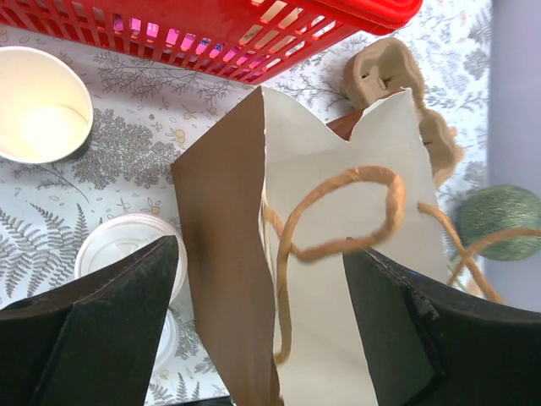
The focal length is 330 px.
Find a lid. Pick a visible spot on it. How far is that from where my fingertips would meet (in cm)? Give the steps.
Where the fingertips would meet: at (260, 246), depth: about 14.9 cm
Lid: at (167, 344), depth: about 39.2 cm
Forward = object depth - fingertip depth = 39.2 - 14.9 = 24.3 cm
Right of the fingertips: about -11.3 cm
Down from the fingertips: about 14.7 cm
Distance = sqrt(forward^2 + right^2 + down^2) = sqrt(24.3^2 + (-11.3)^2 + 14.7^2) = 30.6 cm
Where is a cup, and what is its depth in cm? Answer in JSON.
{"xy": [46, 101], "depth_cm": 32.9}
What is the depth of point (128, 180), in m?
0.378
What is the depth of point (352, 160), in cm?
17.7
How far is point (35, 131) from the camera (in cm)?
34.2
